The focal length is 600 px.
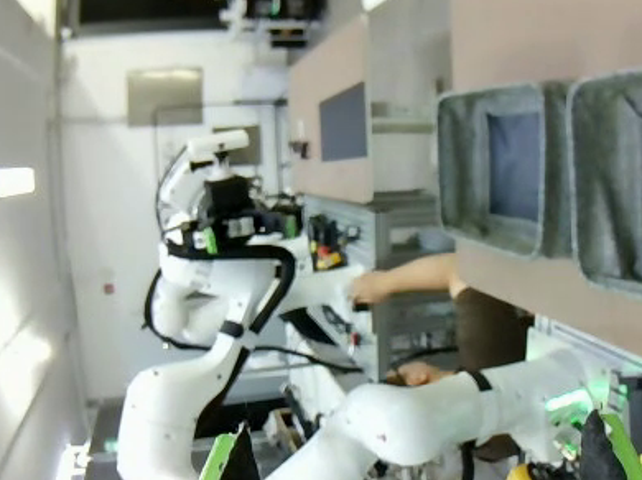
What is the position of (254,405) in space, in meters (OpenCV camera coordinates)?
(-0.634, 1.514, 5.425)

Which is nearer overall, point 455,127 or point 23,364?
point 455,127

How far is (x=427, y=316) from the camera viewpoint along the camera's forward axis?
2.262m

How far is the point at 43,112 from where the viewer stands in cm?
523.5

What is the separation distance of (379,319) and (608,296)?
132.3 centimetres

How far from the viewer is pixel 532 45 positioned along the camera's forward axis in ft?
2.592

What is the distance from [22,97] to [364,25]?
377.8cm

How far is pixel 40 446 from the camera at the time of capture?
3900mm

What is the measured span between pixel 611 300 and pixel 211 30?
6071 millimetres

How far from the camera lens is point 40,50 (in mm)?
5057

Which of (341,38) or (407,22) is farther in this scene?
(341,38)

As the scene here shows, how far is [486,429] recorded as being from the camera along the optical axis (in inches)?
34.63

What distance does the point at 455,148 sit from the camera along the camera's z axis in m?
0.942

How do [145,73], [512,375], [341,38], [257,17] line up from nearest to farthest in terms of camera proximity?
[512,375] < [341,38] < [257,17] < [145,73]

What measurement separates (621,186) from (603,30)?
0.198 meters

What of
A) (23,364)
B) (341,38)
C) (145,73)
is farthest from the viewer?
(145,73)

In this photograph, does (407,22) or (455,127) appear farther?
(407,22)

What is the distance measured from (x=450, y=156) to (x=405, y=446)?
452 mm

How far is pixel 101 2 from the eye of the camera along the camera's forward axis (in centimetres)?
571.3

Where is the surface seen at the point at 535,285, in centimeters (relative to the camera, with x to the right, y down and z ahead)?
(30.9, 6.3, 83.3)

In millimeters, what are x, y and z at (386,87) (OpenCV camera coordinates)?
(195, -474, 1832)

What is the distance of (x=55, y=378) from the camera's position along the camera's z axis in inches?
187.02

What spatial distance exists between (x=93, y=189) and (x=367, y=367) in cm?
472.9
